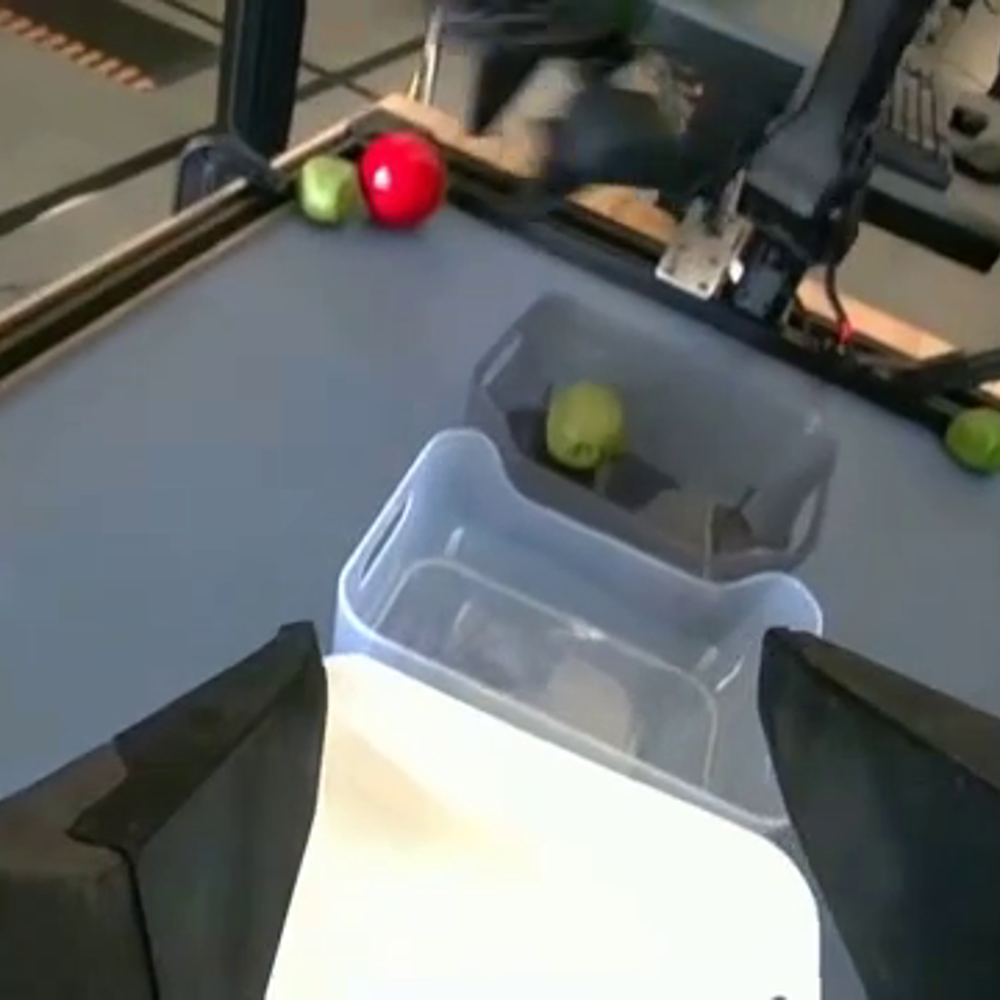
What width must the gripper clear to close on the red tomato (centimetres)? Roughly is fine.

6 centimeters

